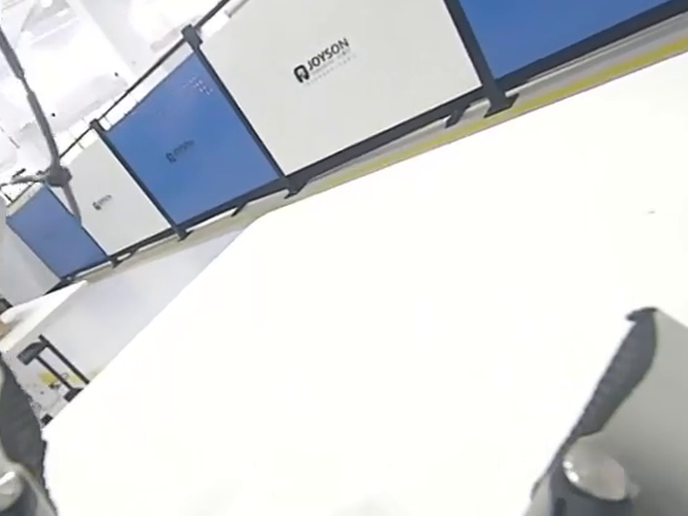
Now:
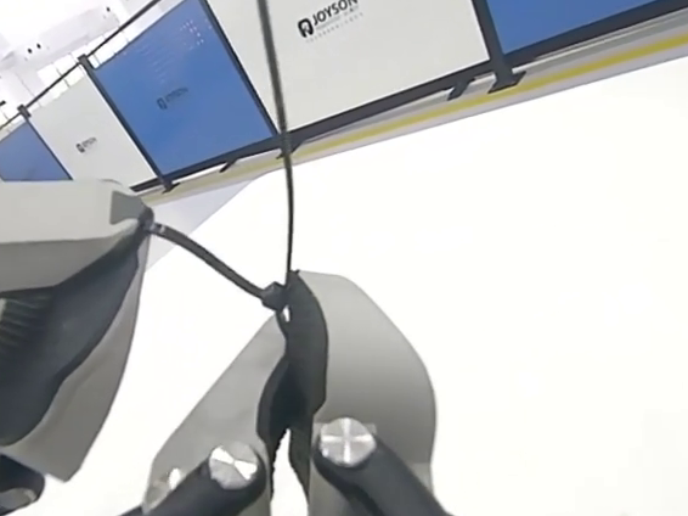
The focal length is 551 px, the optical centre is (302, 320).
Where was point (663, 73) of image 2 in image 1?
[618, 86]
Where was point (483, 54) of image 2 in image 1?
[475, 81]
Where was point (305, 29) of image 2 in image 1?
[301, 75]
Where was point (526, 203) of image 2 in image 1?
[498, 216]
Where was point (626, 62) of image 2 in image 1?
[616, 75]
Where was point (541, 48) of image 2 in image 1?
[531, 69]
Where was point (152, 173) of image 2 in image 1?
[166, 223]
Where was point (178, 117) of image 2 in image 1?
[186, 168]
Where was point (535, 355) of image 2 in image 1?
[504, 351]
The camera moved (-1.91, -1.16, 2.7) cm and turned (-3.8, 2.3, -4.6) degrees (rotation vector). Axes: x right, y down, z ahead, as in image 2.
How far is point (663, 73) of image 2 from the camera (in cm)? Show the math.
Match in image 1: (618, 86)
Lens distortion: small
Corrected for the turn = (618, 86) rotated by (3.8, -2.3, 4.6) degrees = (617, 73)
Disparity in x = 617 - 663 = -46 px
Pixels from centre = 617 - 302 = 315 px
Depth = (focal length · move right - pixels from centre · move ahead) / disparity = (551 · (-1.91) - 315 · 2.7) / (-46) = (-1052.41 - 850.5) / (-46) = -1902.91 / (-46) = 41.4 cm
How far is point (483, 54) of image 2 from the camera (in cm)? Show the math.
Match in image 1: (475, 81)
Lens distortion: small
Corrected for the turn = (475, 81) rotated by (3.8, -2.3, 4.6) degrees = (476, 54)
Disparity in x = 476 - 483 = -7 px, too small to triangulate
Estimated depth ≈ 240.0 cm
